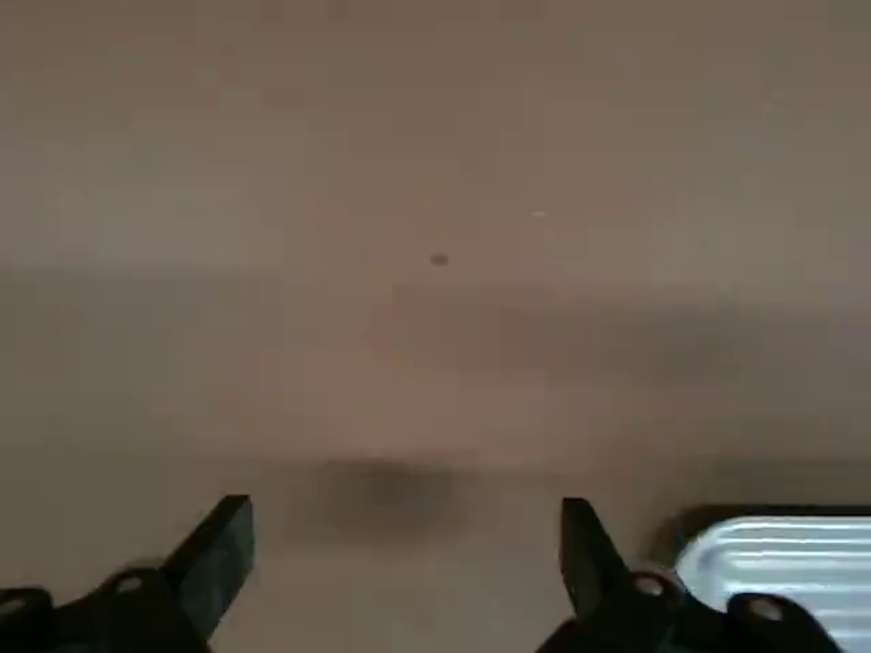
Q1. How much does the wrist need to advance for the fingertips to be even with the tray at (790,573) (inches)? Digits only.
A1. 1.8

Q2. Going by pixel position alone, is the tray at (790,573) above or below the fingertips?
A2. below

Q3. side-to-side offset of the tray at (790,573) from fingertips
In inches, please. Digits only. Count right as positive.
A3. 5.7

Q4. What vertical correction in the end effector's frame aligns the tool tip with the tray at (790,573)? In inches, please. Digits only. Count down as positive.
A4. 1.9

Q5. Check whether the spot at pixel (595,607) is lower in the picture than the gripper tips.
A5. yes

